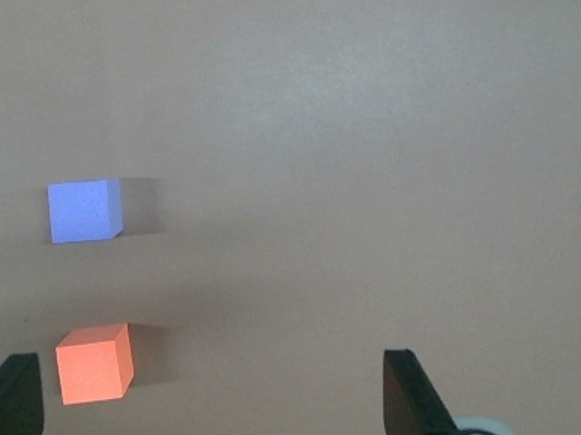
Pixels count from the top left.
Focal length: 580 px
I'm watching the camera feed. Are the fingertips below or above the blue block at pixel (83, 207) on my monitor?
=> Below.
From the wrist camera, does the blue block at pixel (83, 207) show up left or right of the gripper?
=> Left.
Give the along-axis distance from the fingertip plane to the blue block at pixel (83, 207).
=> 0.418 m.
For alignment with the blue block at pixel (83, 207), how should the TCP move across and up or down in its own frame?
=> Left: 0.154 m, then down: 0.046 m.
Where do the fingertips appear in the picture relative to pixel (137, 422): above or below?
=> Above.
